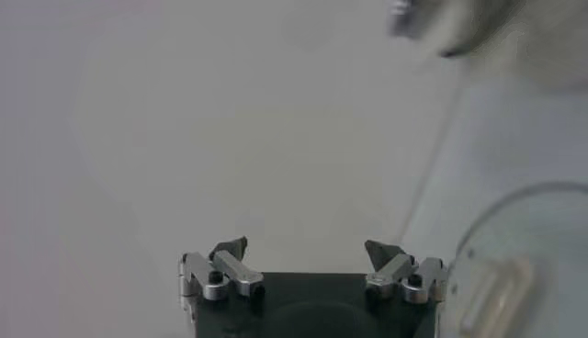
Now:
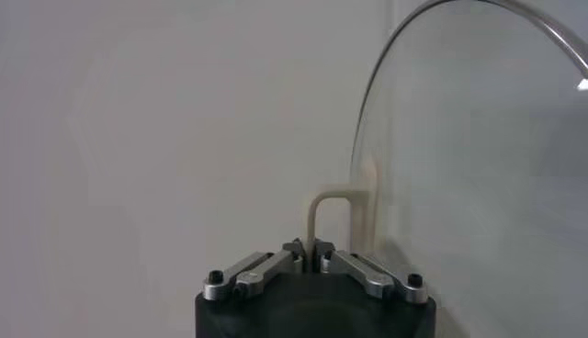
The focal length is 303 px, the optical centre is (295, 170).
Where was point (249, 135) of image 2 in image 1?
[291, 166]
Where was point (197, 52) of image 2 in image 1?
[279, 83]
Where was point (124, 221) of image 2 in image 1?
[151, 193]
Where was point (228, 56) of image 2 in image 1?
[303, 97]
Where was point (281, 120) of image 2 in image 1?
[323, 166]
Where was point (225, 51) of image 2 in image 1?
[303, 92]
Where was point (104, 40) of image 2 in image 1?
[210, 43]
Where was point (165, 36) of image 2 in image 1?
[260, 60]
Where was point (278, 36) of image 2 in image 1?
[351, 98]
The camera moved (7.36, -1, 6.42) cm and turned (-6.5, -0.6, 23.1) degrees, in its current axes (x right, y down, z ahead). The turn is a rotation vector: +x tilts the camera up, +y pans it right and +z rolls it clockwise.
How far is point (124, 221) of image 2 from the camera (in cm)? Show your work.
Same point in image 1: (151, 193)
Lens distortion: small
Without the rotation = (151, 193) rotated by (6.5, 0.6, -23.1) degrees = (170, 213)
Disparity in x = 170 - 124 = 46 px
Pixels from centre = 170 - 295 = -125 px
Depth = (focal length · move right - pixels from centre · move ahead) / disparity = (303 · 7.36 - (-125) · 6.42) / 46 = (2230.08 - (-802.5)) / 46 = 3032.58 / 46 = 65.9 cm
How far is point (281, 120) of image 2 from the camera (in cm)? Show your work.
Same point in image 1: (323, 166)
Lens distortion: small
Without the rotation = (323, 166) rotated by (6.5, 0.6, -23.1) degrees = (316, 121)
Disparity in x = 316 - 281 = 35 px
Pixels from centre = 316 - 295 = 21 px
Depth = (focal length · move right - pixels from centre · move ahead) / disparity = (303 · 7.36 - 21 · 6.42) / 35 = (2230.08 - 134.82) / 35 = 2095.26 / 35 = 59.9 cm
